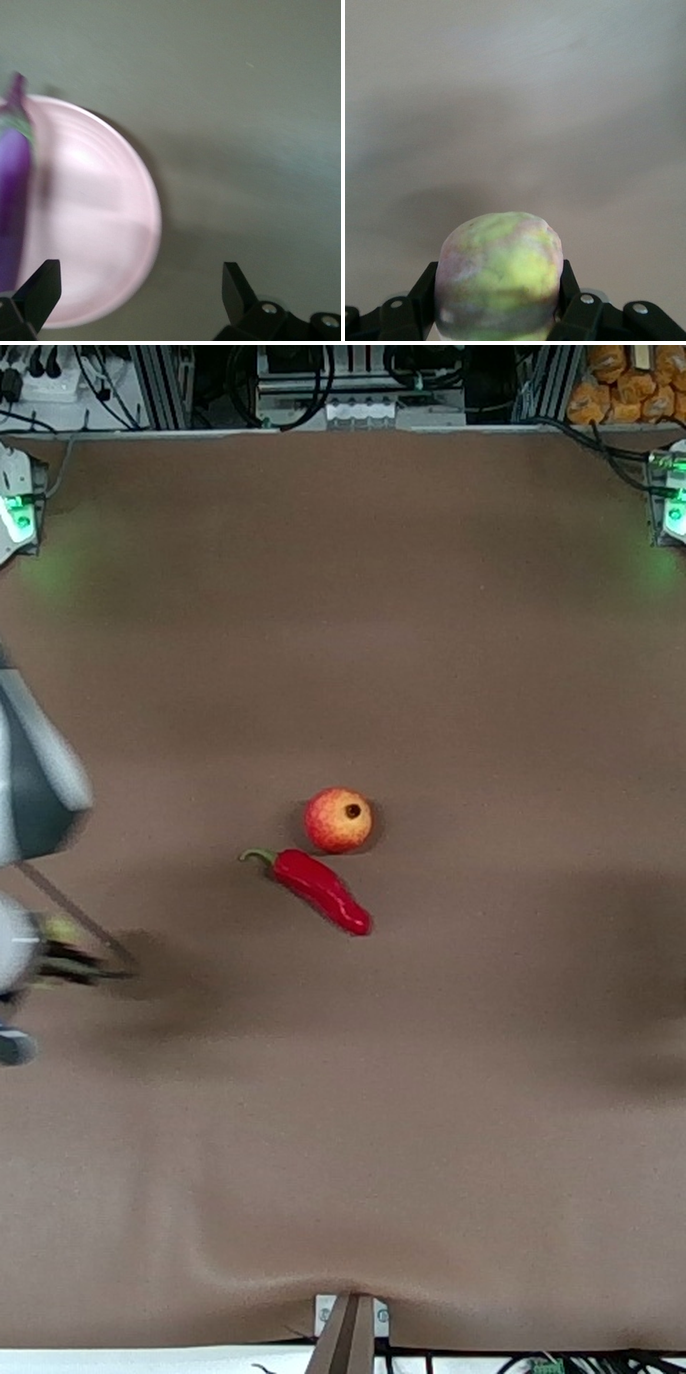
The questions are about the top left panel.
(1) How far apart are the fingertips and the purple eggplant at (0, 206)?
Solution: 11.1 cm
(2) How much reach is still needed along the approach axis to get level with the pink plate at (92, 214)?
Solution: 8.0 cm
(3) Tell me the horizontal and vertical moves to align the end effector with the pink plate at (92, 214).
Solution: Left 4.8 cm, up 1.9 cm
